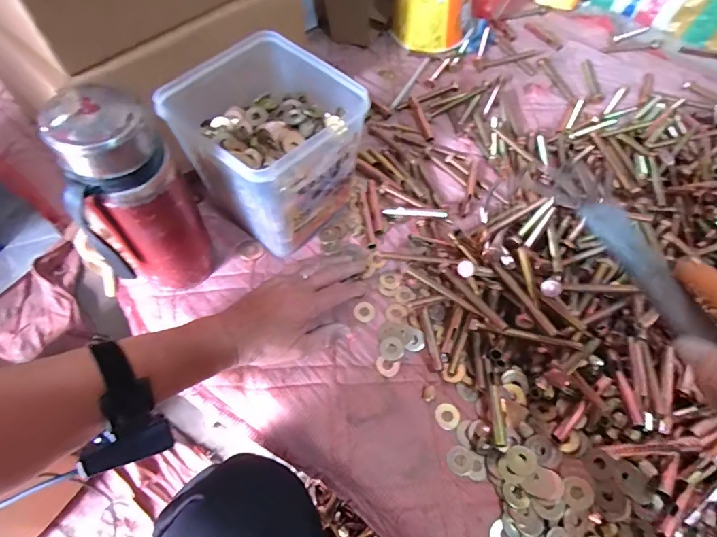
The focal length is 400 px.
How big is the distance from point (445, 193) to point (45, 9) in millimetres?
436

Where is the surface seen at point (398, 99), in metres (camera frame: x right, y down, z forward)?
(0.060, -0.251, 0.588)

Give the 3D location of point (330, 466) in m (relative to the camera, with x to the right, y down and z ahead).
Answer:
(-0.027, 0.188, 0.374)

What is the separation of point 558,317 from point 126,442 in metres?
0.41

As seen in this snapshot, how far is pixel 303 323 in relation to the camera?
0.40 metres

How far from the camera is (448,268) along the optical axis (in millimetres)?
442

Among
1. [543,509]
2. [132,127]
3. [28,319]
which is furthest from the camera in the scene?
[28,319]

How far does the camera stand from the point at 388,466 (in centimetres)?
36.1

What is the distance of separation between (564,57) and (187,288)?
2.257ft

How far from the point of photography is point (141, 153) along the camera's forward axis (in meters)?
0.29

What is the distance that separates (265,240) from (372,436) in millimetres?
236

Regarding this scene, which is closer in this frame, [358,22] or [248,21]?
[248,21]

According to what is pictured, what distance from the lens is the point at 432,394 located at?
15.45 inches

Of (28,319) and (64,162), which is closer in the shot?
(64,162)

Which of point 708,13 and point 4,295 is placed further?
point 4,295

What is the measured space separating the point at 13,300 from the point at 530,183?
3.457 feet

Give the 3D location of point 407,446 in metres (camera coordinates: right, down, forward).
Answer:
(0.045, 0.166, 0.367)

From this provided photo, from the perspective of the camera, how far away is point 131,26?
17.54 inches

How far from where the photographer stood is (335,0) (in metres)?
0.60

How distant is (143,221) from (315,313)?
17.6cm

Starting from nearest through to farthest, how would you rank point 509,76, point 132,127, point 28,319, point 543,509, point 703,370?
1. point 703,370
2. point 132,127
3. point 543,509
4. point 509,76
5. point 28,319

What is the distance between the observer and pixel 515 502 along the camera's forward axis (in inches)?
13.68

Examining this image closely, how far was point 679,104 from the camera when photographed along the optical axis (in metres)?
0.57
